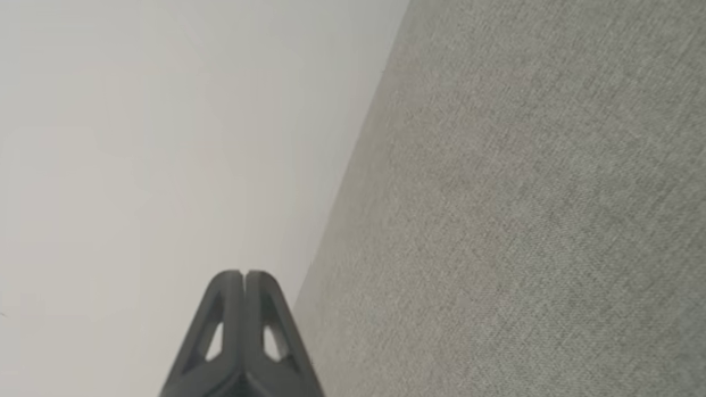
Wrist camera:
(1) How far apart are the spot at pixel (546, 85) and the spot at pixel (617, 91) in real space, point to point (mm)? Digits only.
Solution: 34
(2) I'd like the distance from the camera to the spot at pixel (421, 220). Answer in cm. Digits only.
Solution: 29.5
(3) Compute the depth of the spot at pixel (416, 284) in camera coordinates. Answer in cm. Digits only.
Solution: 28.6
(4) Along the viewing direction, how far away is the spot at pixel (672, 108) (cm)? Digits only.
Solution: 17.4
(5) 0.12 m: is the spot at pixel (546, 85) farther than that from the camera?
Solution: Yes.
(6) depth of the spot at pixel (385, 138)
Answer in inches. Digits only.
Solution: 14.4
